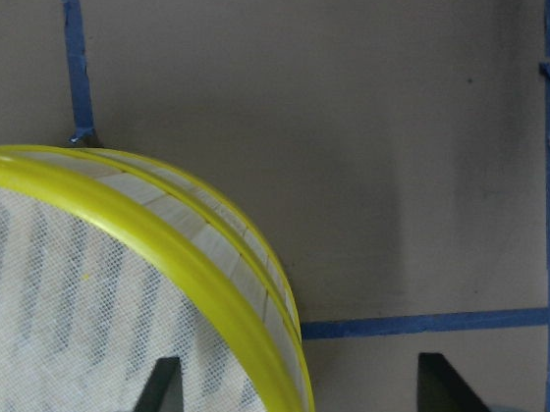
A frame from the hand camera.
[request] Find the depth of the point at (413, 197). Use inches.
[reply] It's roughly 9.3 inches from the lens.
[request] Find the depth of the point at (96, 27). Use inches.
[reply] It's roughly 9.0 inches from the lens.
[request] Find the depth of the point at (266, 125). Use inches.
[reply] It's roughly 9.2 inches from the lens.
